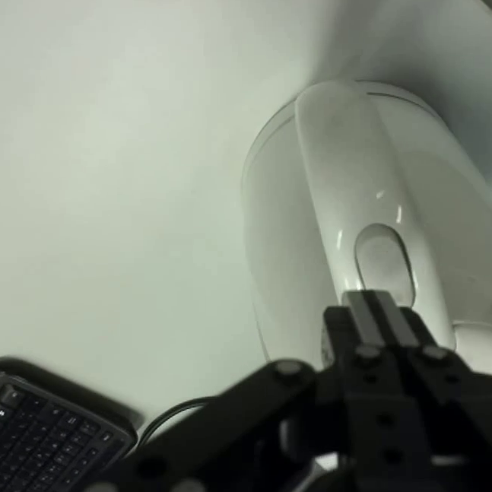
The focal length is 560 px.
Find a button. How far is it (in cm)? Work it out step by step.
Location: (385, 258)
Edges: (358, 272), (409, 262)
Size in pixels = sqrt((409 - 358)**2 + (272 - 262)**2) = 52 px
True size ~ 1.7 cm
Distance from the camera = focal length * true size / size in pixels = 560 * 1.7 / 52 = 18.3 cm
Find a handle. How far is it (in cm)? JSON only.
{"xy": [350, 166], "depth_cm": 20.2}
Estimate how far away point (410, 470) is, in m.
0.085
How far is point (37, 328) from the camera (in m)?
0.488
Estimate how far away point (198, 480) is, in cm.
9.2
